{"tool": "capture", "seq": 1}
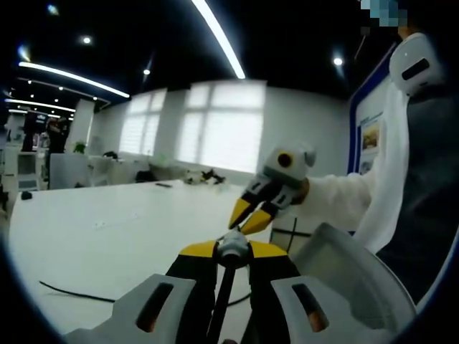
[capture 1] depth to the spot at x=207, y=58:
2.19 m
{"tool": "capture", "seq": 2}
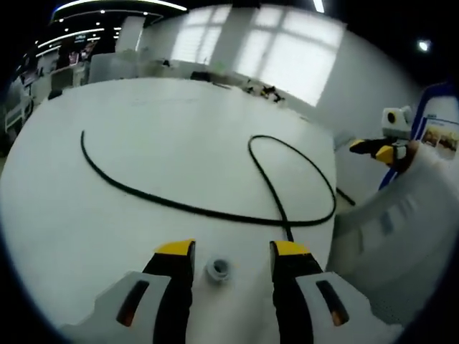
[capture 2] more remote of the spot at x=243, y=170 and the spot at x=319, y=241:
the spot at x=243, y=170
